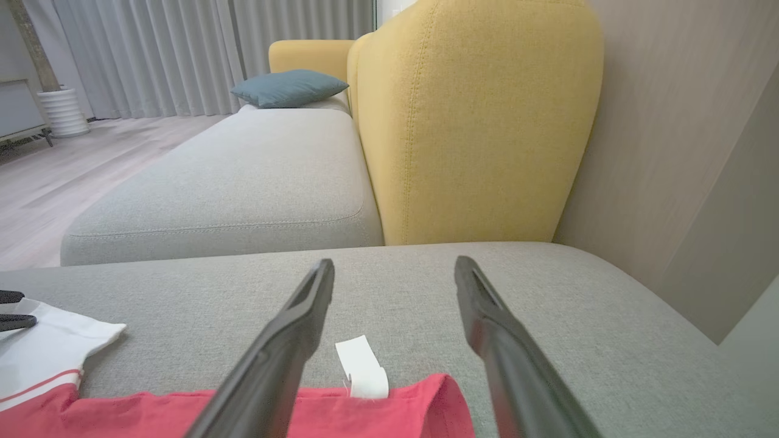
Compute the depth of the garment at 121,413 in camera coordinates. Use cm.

roughly 18 centimetres

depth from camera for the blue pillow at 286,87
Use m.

roughly 1.43 metres

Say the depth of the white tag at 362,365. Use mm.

roughly 220 millimetres

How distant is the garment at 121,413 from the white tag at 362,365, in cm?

roughly 15 centimetres

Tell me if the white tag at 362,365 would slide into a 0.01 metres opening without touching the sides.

no

